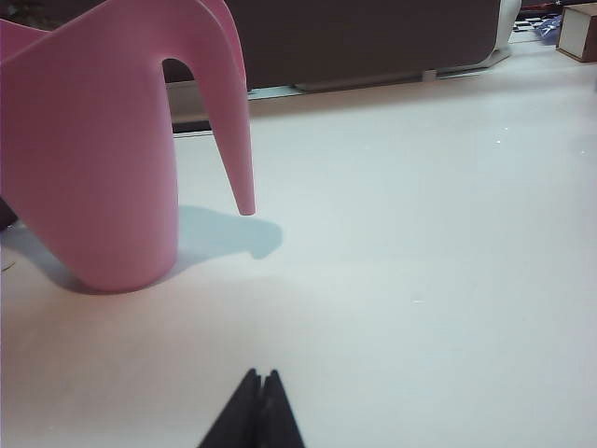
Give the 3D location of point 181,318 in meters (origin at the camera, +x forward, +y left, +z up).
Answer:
(0.318, 0.092, -0.072)

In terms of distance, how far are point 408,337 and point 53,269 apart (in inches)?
12.70

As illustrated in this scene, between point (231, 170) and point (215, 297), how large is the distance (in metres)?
0.102

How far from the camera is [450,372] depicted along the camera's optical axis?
0.828ft

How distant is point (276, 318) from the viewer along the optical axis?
307mm

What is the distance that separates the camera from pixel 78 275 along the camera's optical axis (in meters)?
0.341

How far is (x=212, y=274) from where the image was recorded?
358 mm

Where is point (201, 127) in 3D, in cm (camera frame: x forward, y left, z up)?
(68.4, 16.6, 15.3)

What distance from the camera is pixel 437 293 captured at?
0.308 metres

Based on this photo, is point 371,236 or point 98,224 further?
point 371,236

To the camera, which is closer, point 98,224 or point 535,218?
point 98,224

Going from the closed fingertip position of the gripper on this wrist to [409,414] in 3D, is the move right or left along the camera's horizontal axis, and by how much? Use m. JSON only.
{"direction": "right", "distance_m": 0.067}

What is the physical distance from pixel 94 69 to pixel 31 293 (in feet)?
0.768

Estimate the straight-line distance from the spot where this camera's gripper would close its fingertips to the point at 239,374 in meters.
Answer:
0.186

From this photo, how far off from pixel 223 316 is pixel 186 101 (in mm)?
542

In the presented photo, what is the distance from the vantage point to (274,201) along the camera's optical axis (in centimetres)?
45.1

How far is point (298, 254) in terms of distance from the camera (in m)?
0.368

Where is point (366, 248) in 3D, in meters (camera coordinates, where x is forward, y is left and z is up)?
(0.363, -0.053, -0.022)

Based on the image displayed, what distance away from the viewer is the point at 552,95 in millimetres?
612

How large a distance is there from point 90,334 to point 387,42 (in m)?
0.616

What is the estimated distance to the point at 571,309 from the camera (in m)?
0.282

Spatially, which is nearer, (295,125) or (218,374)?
(218,374)

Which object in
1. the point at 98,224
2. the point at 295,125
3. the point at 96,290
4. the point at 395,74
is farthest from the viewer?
the point at 395,74

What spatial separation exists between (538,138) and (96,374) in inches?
20.06

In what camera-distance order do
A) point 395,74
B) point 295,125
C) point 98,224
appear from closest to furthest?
1. point 98,224
2. point 295,125
3. point 395,74

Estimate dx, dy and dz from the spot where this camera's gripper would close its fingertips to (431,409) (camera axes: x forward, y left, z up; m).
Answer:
(0.139, -0.079, -0.066)

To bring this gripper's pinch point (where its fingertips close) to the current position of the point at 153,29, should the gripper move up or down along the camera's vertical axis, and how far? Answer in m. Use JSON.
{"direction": "up", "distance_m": 0.141}
